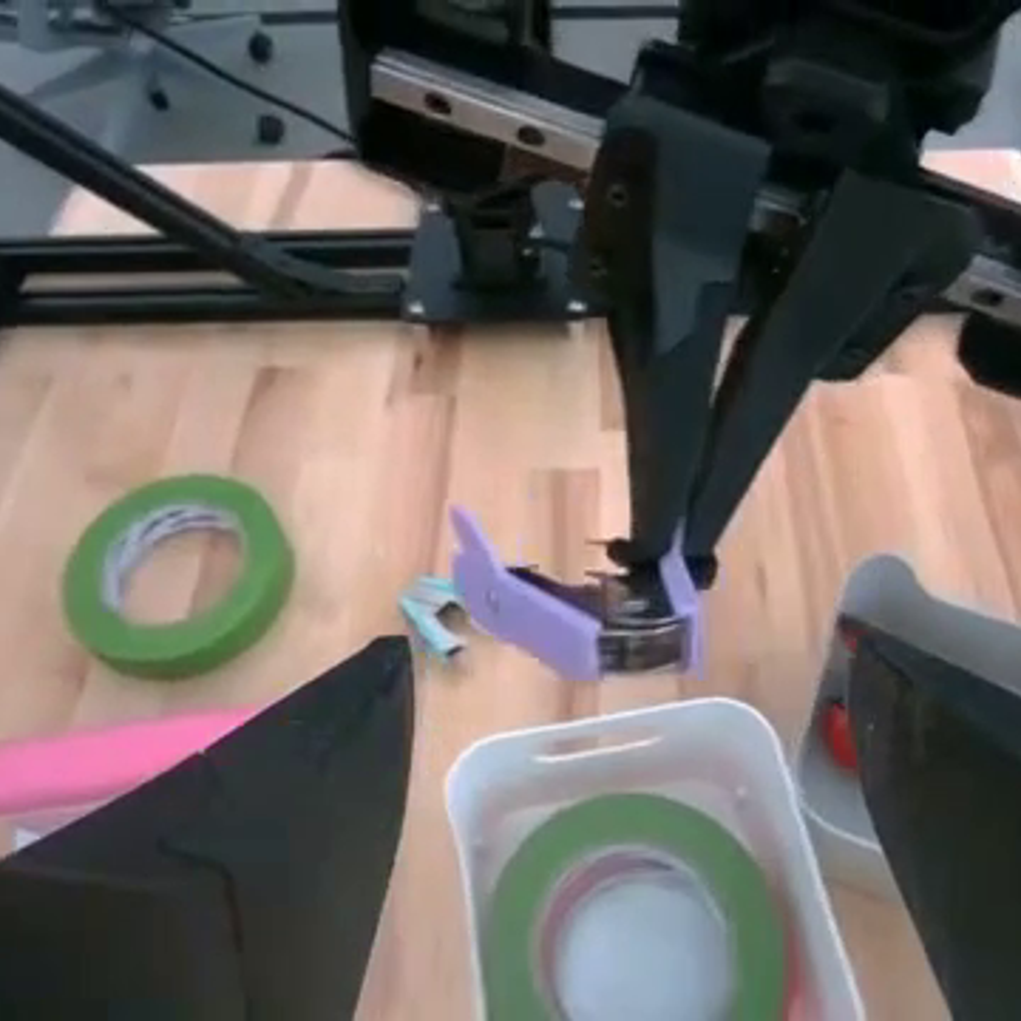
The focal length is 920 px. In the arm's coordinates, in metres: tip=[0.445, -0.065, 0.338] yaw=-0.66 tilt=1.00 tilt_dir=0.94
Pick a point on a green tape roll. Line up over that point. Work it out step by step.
Green tape roll: pixel (633, 886)
Spot straight below the gripper: below the image
Gap right in the image ~ 0.013 m
Gap up in the image ~ 0.060 m
Image right, in the arm's axes = (cos(yaw), sin(yaw)) = (cos(-0.66), sin(-0.66)) = (0.790, -0.613)
Image up, in the arm's axes = (-sin(yaw), cos(yaw)) = (0.613, 0.790)
Move = gap right * image right + gap up * image up = 0.013 * (0.790, -0.613) + 0.060 * (0.613, 0.790) = (0.047, 0.039) m
New position = tip + move = (0.445, -0.065) + (0.047, 0.039) = (0.492, -0.026) m
Distance to move = sqrt(0.047**2 + 0.039**2) = 0.061 m
Lined up already (within 0.02 m)? 0.061 >= 0.02, so no
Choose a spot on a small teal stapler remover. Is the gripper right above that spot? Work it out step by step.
Small teal stapler remover: pixel (432, 616)
Spot straight below the gripper: below the image
Gap right in the image ~ -0.089 m
Gap up in the image ~ 0.199 m
Image right, in the arm's axes = (cos(yaw), sin(yaw)) = (cos(-0.66), sin(-0.66)) = (0.790, -0.613)
Image up, in the arm's axes = (-sin(yaw), cos(yaw)) = (0.613, 0.790)
Move = gap right * image right + gap up * image up = -0.089 * (0.790, -0.613) + 0.199 * (0.613, 0.790) = (0.052, 0.212) m
New position = tip + move = (0.445, -0.065) + (0.052, 0.212) = (0.497, 0.147) m
Distance to move = sqrt(0.052**2 + 0.212**2) = 0.218 m
Lined up (within 0.02 m)? 0.218 >= 0.02, so no
